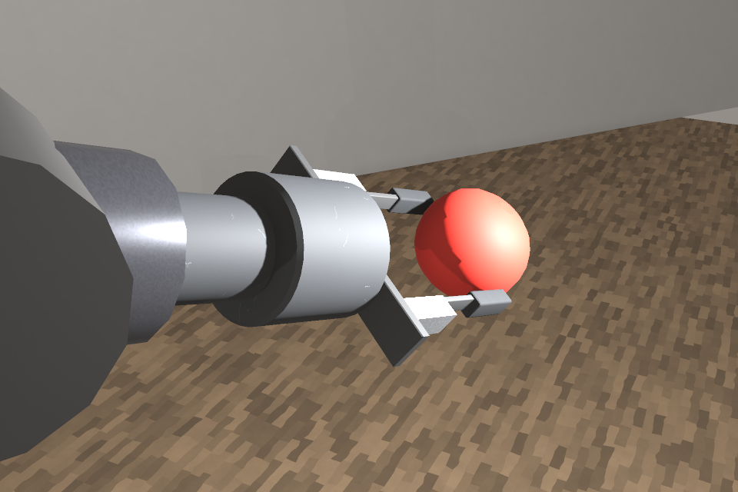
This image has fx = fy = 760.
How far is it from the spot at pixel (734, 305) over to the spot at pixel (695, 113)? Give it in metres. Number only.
2.06
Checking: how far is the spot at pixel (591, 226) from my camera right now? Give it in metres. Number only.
2.74
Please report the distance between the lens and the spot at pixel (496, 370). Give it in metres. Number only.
1.95
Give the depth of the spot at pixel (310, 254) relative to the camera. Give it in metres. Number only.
0.32
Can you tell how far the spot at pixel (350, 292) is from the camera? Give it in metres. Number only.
0.35
